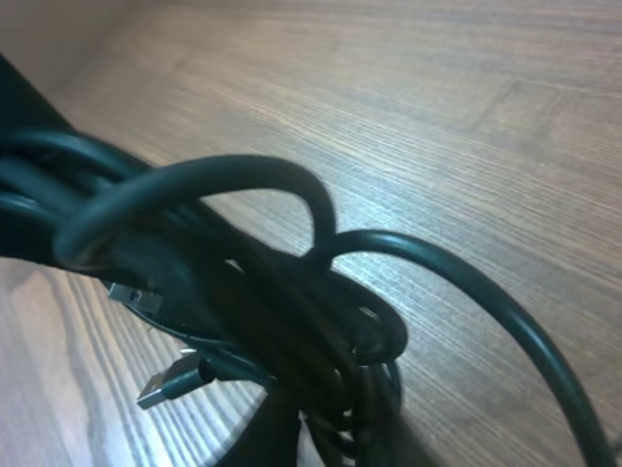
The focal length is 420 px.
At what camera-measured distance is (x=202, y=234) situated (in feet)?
0.23

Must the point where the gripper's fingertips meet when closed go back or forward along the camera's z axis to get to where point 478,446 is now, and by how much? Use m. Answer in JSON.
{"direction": "forward", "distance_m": 0.083}

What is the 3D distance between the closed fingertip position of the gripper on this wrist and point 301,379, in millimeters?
16

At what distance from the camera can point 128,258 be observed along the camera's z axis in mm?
71

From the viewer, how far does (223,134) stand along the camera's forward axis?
0.38 meters

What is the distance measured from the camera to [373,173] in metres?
0.28

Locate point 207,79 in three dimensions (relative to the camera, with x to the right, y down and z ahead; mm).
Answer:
(-107, -161, 444)

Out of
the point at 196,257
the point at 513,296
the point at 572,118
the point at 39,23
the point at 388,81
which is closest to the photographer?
the point at 196,257

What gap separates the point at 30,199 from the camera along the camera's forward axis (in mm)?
71

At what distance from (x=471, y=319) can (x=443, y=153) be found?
109 millimetres

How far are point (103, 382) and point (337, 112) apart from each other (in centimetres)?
26.0

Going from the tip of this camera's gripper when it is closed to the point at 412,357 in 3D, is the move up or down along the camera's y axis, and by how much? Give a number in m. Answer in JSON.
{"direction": "down", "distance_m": 0.028}

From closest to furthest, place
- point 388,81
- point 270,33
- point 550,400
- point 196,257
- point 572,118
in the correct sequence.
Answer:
point 196,257, point 550,400, point 572,118, point 388,81, point 270,33

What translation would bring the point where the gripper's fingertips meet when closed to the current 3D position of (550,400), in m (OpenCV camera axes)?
(0.098, 0.037, 0.079)

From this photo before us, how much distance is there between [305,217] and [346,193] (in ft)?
0.11

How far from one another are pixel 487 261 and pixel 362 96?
16.9 centimetres

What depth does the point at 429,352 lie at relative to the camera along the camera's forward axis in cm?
20.7

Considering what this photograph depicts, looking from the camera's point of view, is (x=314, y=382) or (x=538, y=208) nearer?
(x=314, y=382)

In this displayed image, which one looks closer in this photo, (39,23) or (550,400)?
(550,400)

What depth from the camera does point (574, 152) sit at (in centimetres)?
22.2

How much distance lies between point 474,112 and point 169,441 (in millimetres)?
277

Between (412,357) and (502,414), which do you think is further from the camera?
(412,357)

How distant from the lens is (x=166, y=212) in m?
0.07

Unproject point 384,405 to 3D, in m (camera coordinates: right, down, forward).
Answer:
(0.013, 0.029, 0.071)

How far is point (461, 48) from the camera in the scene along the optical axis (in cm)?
29.9

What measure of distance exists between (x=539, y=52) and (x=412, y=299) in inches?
7.29

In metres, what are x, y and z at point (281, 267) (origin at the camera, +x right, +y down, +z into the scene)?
(-0.005, 0.006, 0.080)
